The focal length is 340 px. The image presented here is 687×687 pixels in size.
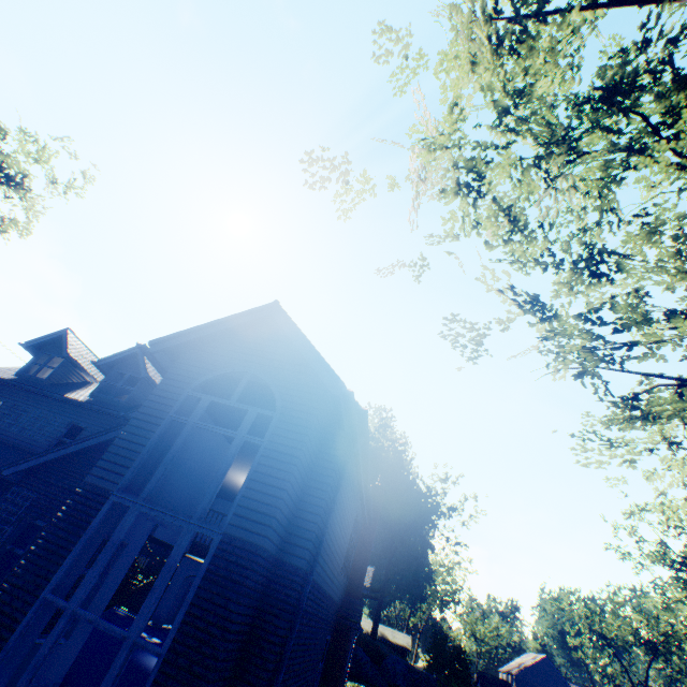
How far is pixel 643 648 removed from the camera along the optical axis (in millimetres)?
50469

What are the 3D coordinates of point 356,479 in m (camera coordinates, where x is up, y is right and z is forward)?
(-4.56, 0.45, 11.55)

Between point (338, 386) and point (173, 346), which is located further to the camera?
point (173, 346)

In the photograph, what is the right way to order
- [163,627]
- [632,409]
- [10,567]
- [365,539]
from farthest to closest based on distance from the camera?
[163,627], [365,539], [10,567], [632,409]

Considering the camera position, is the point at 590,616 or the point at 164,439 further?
the point at 590,616

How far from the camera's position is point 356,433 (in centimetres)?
898

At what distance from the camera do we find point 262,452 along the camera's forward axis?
7.13 metres

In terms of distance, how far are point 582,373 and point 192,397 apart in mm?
8999

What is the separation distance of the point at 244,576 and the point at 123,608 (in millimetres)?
19934

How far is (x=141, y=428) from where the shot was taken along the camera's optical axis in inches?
304

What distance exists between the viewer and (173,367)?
8.82 m

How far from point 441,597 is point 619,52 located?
93643 millimetres

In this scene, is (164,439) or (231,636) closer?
(231,636)

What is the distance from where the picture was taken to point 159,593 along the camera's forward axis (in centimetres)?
566

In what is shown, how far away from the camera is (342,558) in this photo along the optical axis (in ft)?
38.7

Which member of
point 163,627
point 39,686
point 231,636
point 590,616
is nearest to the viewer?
point 231,636

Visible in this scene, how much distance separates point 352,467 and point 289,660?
4482 mm

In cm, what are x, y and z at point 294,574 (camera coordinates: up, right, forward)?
(-449, -95, 666)

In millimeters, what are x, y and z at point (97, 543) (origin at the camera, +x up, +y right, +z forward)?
(-4301, -5292, 7379)

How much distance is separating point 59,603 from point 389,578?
6771cm

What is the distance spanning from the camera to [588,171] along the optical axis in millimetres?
4949

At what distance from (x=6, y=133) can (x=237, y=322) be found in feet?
68.2

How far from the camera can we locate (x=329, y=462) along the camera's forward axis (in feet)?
26.5
